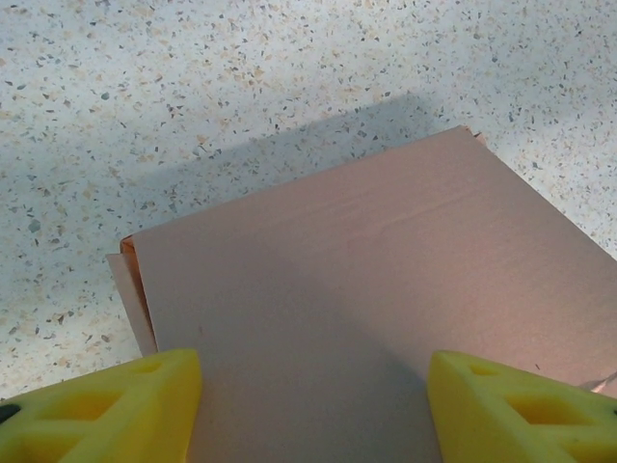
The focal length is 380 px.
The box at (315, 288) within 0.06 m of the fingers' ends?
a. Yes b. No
a

